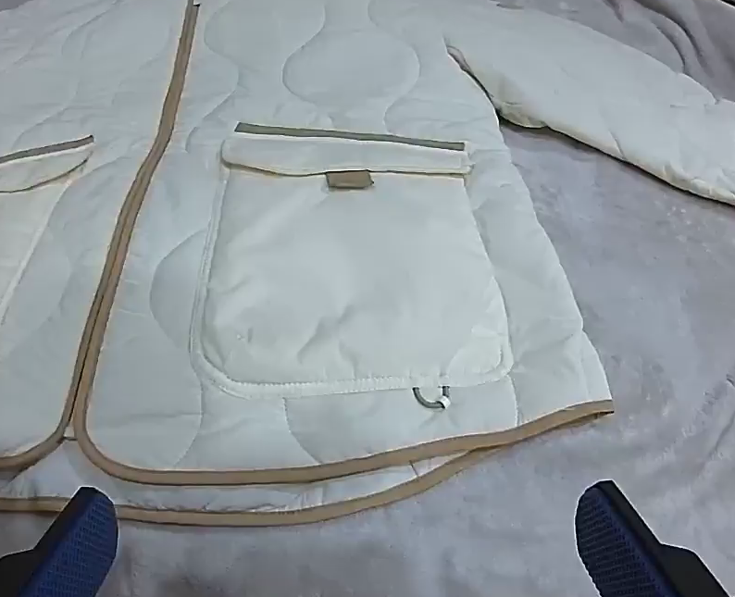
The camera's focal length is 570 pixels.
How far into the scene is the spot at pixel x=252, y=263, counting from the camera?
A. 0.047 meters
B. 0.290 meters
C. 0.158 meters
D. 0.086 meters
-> B
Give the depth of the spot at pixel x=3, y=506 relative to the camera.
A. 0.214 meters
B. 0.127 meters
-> A
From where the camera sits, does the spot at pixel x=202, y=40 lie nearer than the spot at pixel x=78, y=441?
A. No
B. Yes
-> A
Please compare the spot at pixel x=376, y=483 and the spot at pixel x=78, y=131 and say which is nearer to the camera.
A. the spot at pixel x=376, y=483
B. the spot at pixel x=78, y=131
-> A
